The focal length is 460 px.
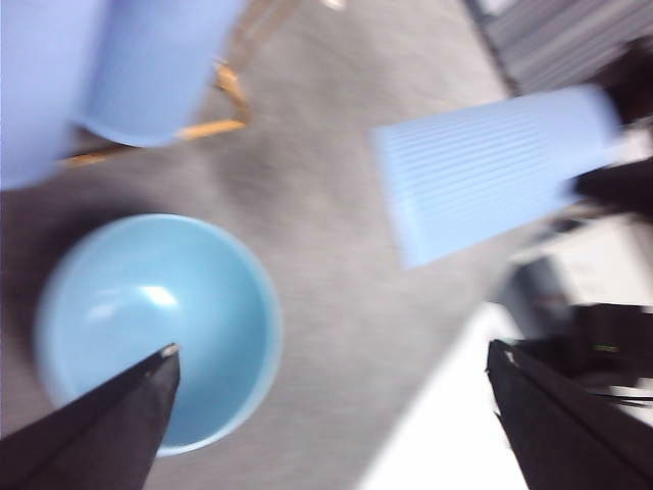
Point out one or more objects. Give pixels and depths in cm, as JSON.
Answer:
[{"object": "bowl", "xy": [153, 328], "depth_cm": 27.3}]

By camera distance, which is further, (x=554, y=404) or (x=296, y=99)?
(x=296, y=99)

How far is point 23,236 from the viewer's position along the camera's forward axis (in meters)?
0.258

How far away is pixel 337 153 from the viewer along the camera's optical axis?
0.475 meters

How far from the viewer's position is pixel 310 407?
347 millimetres

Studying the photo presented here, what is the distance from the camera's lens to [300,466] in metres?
0.325

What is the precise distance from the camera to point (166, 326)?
0.278 m

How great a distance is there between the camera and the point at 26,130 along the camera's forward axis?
0.649ft

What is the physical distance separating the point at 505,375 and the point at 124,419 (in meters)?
0.084

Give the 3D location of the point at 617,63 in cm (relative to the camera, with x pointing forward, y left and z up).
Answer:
(25.5, -15.5, 10.0)

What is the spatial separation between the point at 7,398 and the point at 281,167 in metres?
0.261

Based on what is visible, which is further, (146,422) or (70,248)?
(70,248)

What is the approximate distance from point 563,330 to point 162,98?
1.517 feet

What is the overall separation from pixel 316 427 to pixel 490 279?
0.345 meters

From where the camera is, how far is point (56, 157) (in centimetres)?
22.8

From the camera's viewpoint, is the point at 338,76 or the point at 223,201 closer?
the point at 223,201

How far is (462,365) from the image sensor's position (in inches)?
19.45

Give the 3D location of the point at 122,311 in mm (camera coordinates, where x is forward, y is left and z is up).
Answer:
(265, 120, -38)
